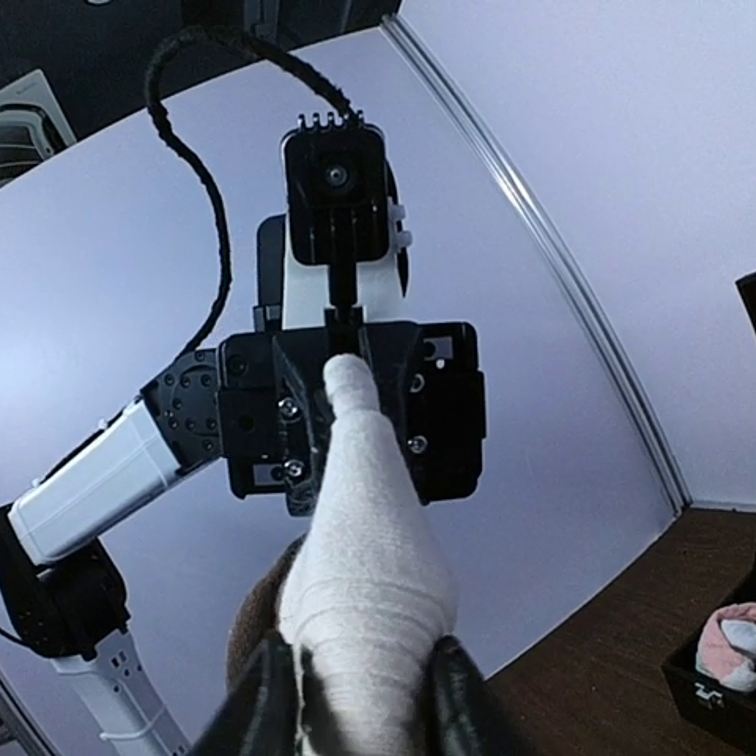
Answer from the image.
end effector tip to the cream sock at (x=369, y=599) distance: 0.8 in
